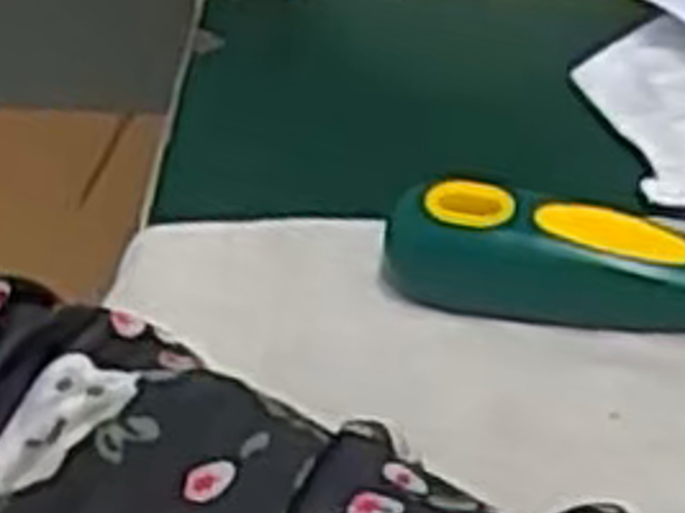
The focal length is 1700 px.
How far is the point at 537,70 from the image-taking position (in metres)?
0.551

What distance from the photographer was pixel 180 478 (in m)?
0.285

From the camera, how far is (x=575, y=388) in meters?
0.394

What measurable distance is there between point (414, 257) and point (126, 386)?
135 mm

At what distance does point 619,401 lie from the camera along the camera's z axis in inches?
15.30

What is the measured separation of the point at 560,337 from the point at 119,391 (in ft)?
0.461

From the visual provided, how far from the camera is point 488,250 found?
1.349ft

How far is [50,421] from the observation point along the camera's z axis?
292 millimetres

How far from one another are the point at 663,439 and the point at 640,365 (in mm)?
26

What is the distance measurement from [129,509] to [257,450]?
23 millimetres

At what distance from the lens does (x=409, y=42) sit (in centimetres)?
56.2

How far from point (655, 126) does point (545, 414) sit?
118mm

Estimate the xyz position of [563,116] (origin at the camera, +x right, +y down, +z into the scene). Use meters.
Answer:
(0.071, -0.045, 0.550)

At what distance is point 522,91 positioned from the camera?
1.815ft

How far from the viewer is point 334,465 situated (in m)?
0.285

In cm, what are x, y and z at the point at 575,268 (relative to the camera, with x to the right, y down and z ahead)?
(5.5, 0.3, 40.3)

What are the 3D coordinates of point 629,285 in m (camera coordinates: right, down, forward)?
(0.068, 0.007, 0.401)
